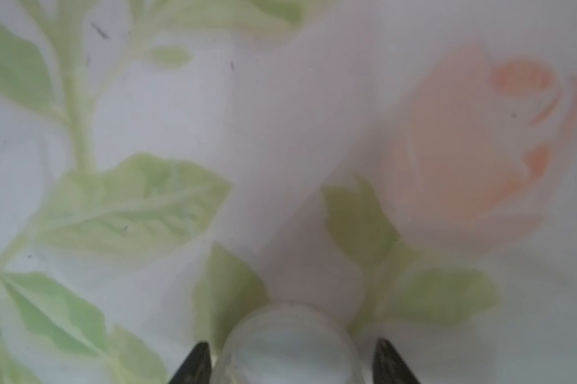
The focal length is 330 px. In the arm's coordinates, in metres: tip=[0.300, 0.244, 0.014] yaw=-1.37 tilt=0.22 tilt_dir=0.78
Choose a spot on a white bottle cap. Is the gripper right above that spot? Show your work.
White bottle cap: pixel (289, 371)
Where the gripper would land: (293, 353)
Gap right in the picture ≈ 0.000 m
Gap up in the picture ≈ -0.007 m
Picture right, in the arm's axes = (cos(yaw), sin(yaw)) = (cos(-1.37), sin(-1.37)) = (0.199, -0.980)
Picture up, in the arm's axes = (-sin(yaw), cos(yaw)) = (0.980, 0.199)
Move = gap right * picture right + gap up * picture up = 0.000 * (0.199, -0.980) + (-0.007) * (0.980, 0.199) = (-0.007, -0.001) m
Goal = tip + move = (0.300, 0.244) + (-0.007, -0.001) = (0.293, 0.243) m
Distance to move = sqrt((-0.007)^2 + (-0.001)^2) = 0.007 m
Lined up (within 0.02 m)? 0.007 < 0.02, so yes
